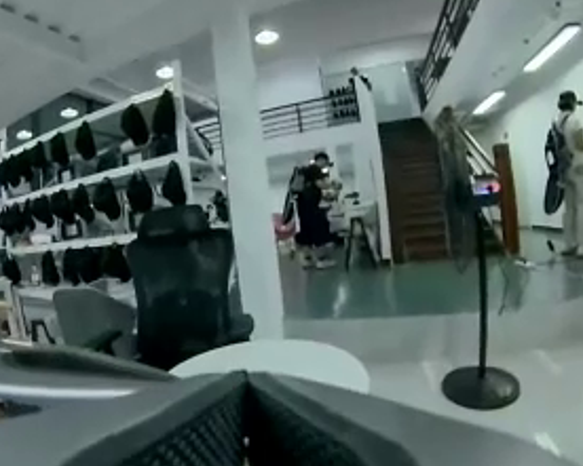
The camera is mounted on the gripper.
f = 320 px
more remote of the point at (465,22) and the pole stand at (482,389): The point at (465,22)
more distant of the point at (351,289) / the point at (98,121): The point at (351,289)
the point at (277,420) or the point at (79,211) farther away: The point at (79,211)
